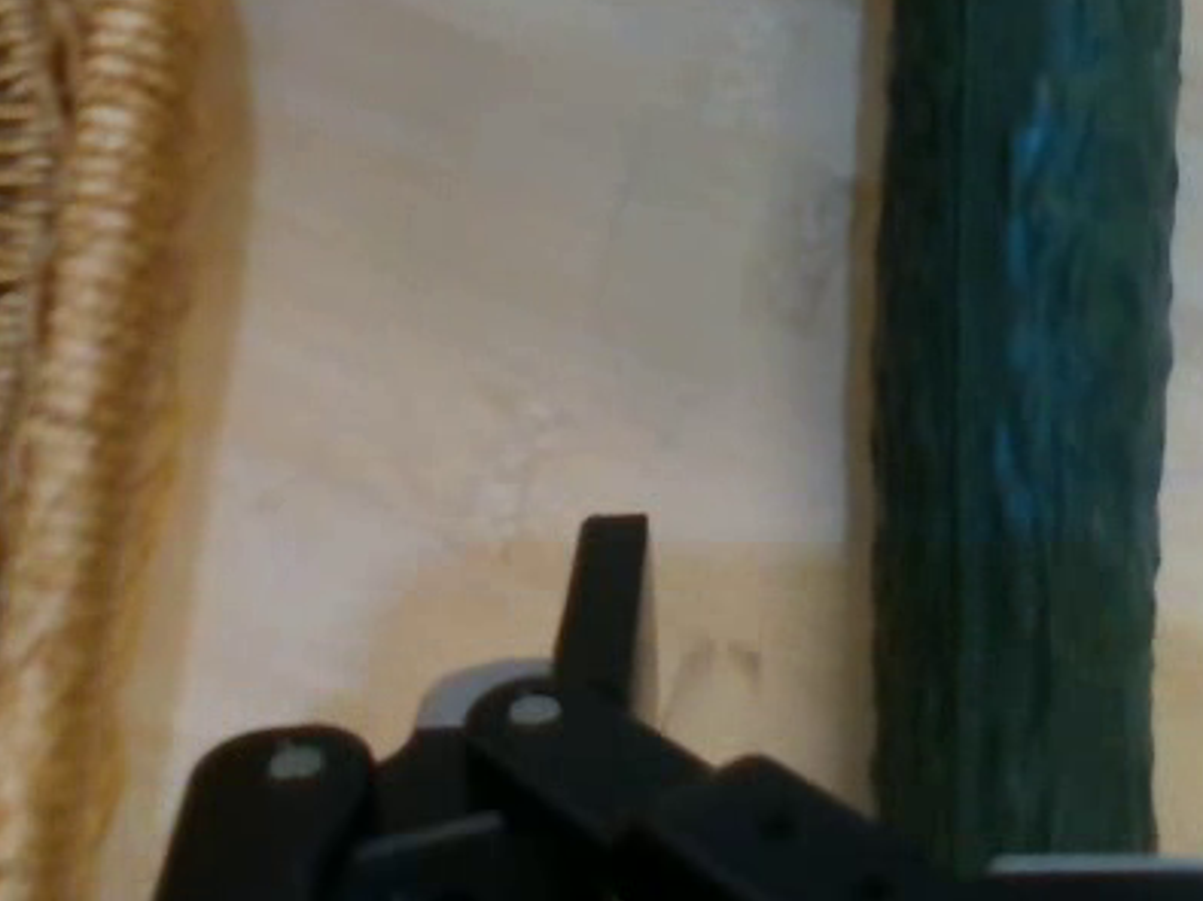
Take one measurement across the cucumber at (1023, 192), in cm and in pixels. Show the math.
Real size ≈ 3.7 cm
Endpoints: (883, 188), (1172, 198)
Size in pixels = sqrt((1172 - 883)^2 + (198 - 188)^2) = 289 px
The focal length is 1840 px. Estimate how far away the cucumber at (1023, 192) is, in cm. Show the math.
Depth = focal length * real size / size in pixels = 1840 * 3.7 / 289 = 23.6 cm
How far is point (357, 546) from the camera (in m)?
0.26
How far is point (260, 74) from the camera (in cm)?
28.3
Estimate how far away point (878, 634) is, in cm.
23.9
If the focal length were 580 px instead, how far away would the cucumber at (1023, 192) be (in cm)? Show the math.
Depth = focal length * real size / size in pixels = 580 * 3.7 / 289 = 7.4 cm
